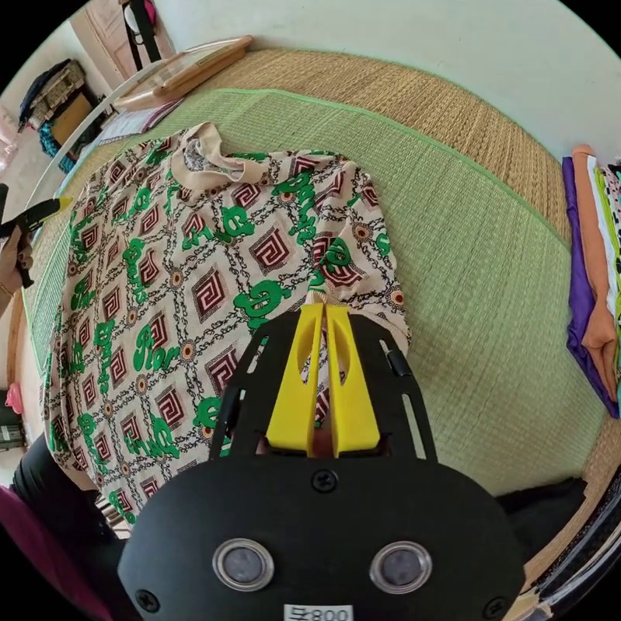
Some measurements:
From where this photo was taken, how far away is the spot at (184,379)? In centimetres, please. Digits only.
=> 20.3
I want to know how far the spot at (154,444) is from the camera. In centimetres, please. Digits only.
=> 19.2
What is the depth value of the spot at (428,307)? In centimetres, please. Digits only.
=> 18.8
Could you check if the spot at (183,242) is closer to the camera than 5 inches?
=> No.
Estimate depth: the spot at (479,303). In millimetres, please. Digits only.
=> 183
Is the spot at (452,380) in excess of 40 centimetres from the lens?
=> No.
